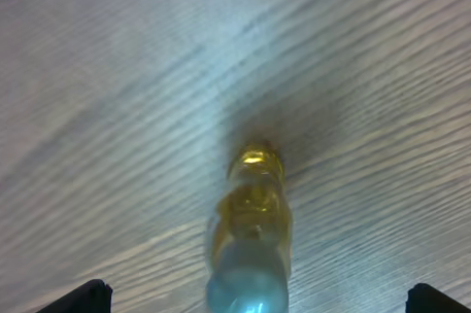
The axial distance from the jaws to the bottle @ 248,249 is 38 mm.
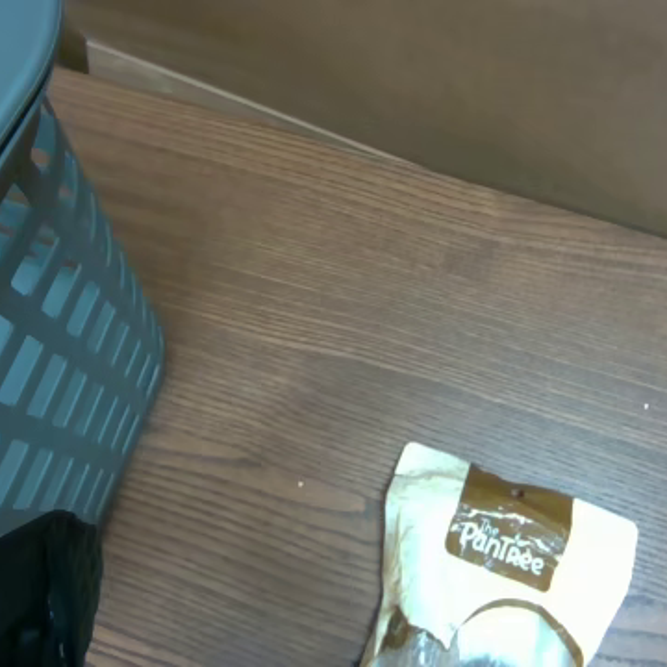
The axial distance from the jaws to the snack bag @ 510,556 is 192 mm.
